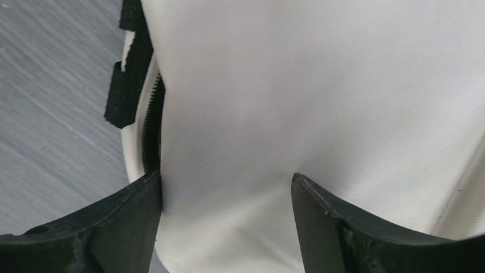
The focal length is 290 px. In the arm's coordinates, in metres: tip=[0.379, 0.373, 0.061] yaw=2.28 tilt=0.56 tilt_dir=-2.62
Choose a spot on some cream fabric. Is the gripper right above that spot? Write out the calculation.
Cream fabric: at (340, 81)
Going straight down, the gripper lands at: (226, 178)
Error right in the image ≈ 0.049 m
Error up in the image ≈ 0.050 m
Image right, in the arm's axes = (cos(yaw), sin(yaw)) = (cos(2.28), sin(2.28)) = (-0.651, 0.759)
Image up, in the arm's axes = (-sin(yaw), cos(yaw)) = (-0.759, -0.651)
Move = error right * image right + error up * image up = 0.049 * (-0.651, 0.759) + 0.050 * (-0.759, -0.651) = (-0.070, 0.005) m
Goal = tip + move = (0.379, 0.373) + (-0.070, 0.005) = (0.309, 0.378) m
Distance to move = sqrt((-0.070)^2 + 0.005^2) = 0.070 m
Lined up (within 0.02 m)? 0.070 >= 0.02, so no
